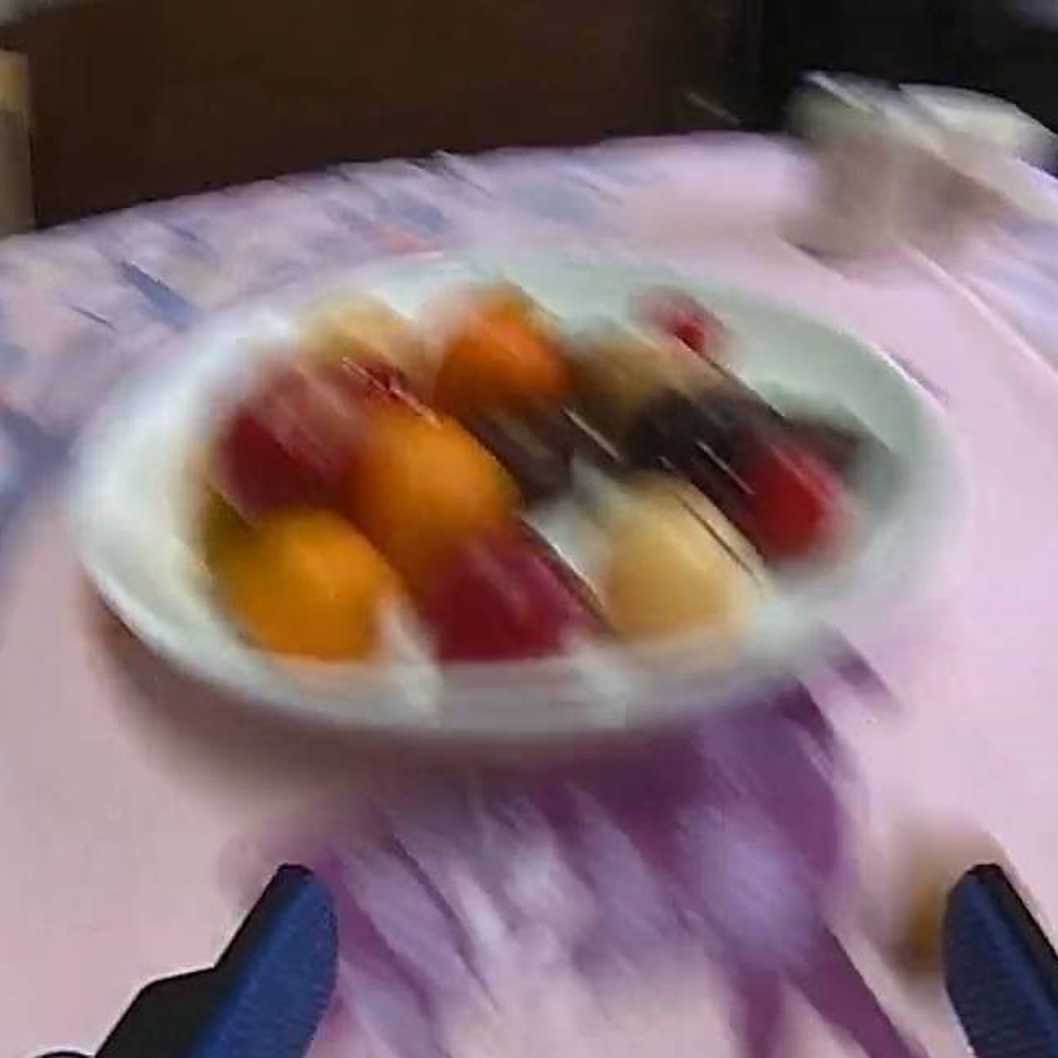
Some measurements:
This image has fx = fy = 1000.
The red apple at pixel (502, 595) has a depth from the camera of 8.3 in.
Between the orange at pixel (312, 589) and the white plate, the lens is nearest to the orange.
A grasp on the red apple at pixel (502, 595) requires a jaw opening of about 1.3 in.
